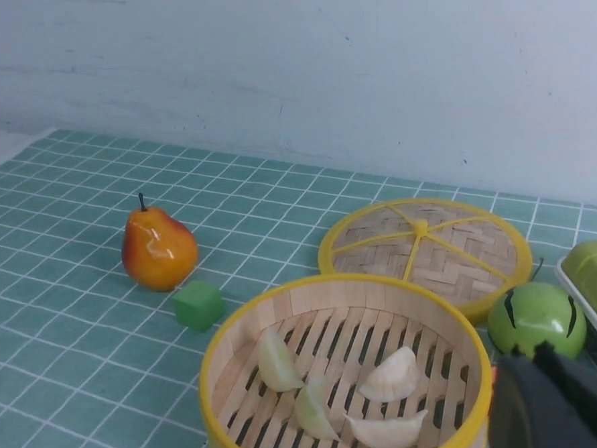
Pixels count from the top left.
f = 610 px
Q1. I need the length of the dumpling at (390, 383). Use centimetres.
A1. close to 4.7 centimetres

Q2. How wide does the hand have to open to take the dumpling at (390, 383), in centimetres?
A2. Something like 3.1 centimetres.

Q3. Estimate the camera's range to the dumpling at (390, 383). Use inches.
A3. The depth is 18.7 inches.

